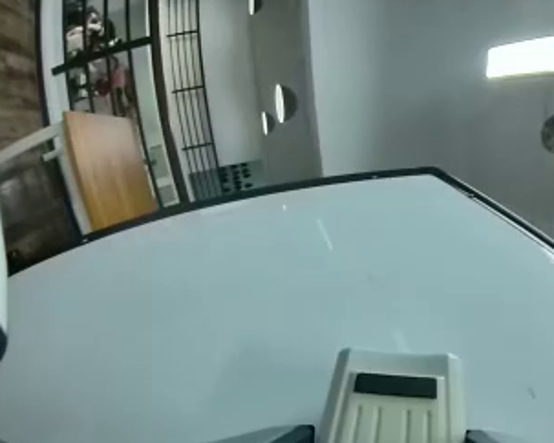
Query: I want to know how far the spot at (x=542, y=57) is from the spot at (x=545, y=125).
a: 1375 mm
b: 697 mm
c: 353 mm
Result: c: 353 mm
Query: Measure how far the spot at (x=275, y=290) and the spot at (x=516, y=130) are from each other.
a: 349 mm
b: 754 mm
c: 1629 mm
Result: c: 1629 mm
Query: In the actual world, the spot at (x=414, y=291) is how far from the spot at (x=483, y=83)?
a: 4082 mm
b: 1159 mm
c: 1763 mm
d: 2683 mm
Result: c: 1763 mm
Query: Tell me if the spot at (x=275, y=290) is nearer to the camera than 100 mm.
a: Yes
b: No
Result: b: No
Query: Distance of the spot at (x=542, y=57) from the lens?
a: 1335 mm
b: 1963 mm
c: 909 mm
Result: c: 909 mm
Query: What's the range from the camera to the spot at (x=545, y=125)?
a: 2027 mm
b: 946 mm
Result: b: 946 mm
